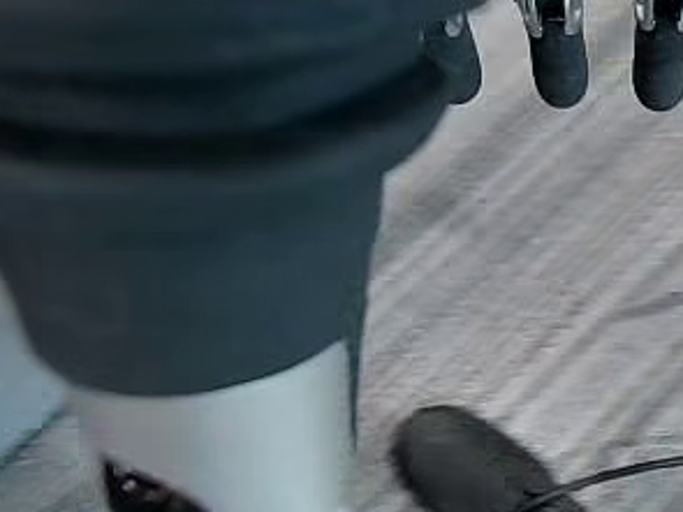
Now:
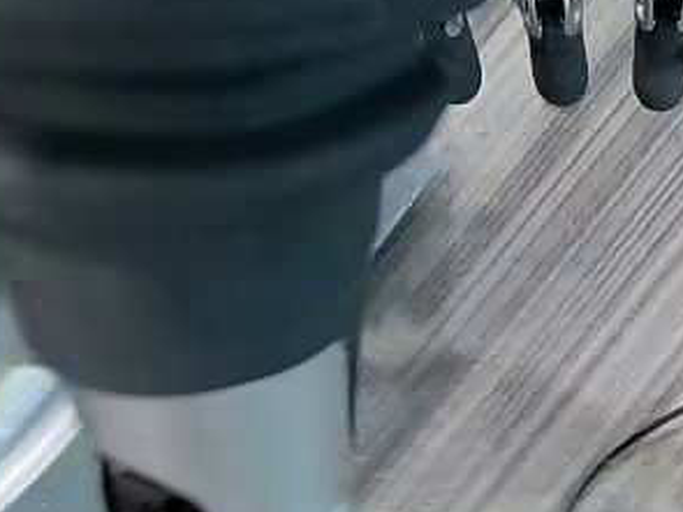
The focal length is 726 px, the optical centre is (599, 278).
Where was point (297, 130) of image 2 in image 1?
on the gripper
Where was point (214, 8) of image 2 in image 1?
on the gripper
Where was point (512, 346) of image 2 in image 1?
[385, 403]
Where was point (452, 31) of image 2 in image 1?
on the gripper
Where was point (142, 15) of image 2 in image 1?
on the gripper
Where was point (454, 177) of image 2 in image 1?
hidden
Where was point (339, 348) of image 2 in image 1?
on the gripper
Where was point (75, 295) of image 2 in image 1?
on the gripper
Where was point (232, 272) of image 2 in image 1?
on the gripper
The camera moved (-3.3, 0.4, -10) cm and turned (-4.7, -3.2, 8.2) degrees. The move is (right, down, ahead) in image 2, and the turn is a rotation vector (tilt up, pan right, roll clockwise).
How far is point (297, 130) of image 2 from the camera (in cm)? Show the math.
Same point in image 1: it moves with the camera, so can't triangulate
Depth ≈ 5.7 cm
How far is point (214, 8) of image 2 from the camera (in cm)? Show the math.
Same point in image 1: it moves with the camera, so can't triangulate
Depth ≈ 4.9 cm
